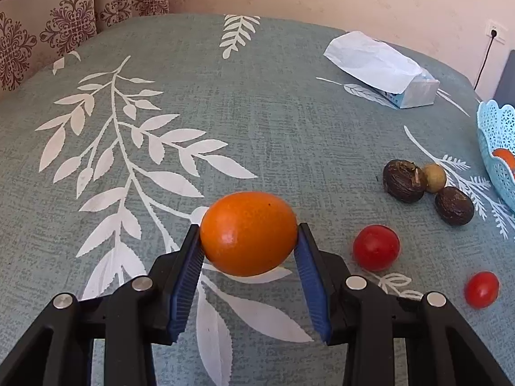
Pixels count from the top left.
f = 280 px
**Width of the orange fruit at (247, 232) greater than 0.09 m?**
No.

